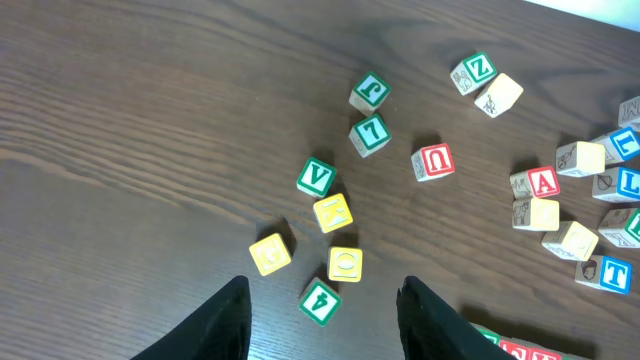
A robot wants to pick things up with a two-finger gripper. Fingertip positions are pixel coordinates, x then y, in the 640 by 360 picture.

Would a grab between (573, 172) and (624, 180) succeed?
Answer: No

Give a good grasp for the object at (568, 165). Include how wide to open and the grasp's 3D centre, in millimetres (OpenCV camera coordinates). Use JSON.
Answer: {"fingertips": [[553, 189], [597, 142]], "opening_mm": 81, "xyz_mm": [282, -16, 357]}

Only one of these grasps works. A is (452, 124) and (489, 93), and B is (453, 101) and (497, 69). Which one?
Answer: B

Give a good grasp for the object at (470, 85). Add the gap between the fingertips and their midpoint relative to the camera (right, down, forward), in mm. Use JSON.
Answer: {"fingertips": [[448, 65], [503, 119]], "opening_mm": 87, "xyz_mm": [173, -99, 364]}

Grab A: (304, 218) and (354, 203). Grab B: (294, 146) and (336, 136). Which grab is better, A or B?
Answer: A

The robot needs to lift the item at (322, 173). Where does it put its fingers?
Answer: [[295, 204], [347, 188]]

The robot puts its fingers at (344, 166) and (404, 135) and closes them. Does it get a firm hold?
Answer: Yes

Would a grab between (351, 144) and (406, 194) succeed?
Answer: No

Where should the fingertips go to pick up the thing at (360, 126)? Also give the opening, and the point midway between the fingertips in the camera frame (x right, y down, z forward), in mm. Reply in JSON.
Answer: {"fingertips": [[339, 116], [396, 161]], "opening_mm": 78, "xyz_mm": [49, -44, 347]}

